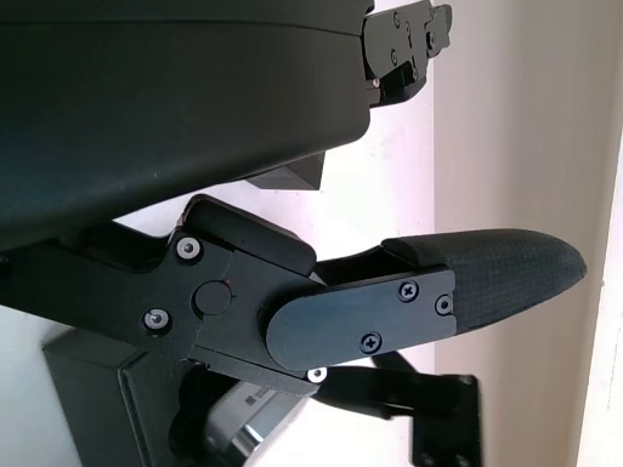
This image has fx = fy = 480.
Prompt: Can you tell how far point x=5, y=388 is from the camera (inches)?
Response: 5.1 inches.

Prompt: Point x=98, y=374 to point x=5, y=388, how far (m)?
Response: 0.027 meters.

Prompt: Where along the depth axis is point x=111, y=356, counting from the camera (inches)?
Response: 5.0 inches.

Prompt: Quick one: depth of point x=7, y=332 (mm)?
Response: 129 millimeters.

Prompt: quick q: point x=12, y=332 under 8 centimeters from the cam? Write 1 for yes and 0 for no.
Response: 0

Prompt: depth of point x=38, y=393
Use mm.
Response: 138 millimeters.

